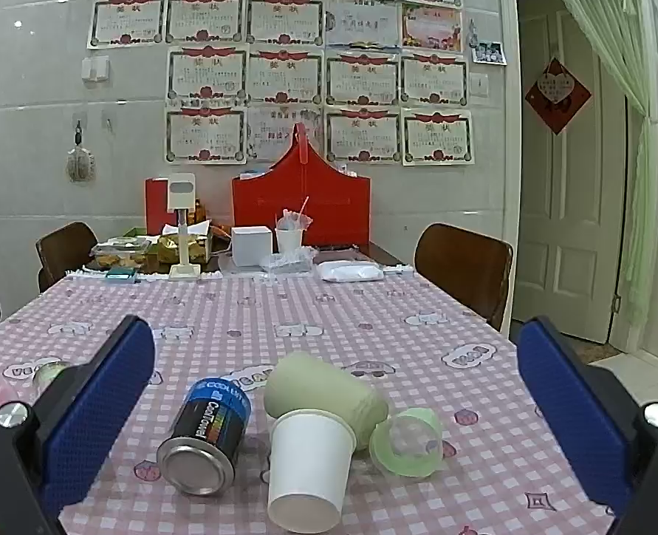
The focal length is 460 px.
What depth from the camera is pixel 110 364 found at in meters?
0.091

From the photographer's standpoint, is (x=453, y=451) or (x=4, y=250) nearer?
(x=453, y=451)

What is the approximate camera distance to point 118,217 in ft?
4.771

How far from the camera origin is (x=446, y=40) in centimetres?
149.6

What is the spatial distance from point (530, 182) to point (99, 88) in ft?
7.406

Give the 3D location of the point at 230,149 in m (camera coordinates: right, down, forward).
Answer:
(-0.331, -0.389, 1.468)

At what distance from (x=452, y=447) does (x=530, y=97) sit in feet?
7.972

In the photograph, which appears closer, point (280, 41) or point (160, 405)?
point (160, 405)

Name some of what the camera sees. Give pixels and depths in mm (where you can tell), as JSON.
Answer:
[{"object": "clear green lid", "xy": [407, 440]}, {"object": "pale green cup", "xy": [322, 392], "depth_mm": 418}, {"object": "blue-and-black can", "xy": [207, 440], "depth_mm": 336}, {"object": "white paper cup", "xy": [307, 469], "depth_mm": 319}]

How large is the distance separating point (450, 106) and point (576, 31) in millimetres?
1177

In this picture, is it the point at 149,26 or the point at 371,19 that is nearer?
the point at 149,26

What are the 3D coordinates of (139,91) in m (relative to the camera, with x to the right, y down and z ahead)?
(-0.647, -0.575, 1.365)

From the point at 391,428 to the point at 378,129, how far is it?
1.310 metres

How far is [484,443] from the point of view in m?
0.422

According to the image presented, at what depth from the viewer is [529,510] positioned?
0.316 m

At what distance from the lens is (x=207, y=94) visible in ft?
4.624

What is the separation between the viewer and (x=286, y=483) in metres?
0.307

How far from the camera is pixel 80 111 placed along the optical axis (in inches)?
52.84
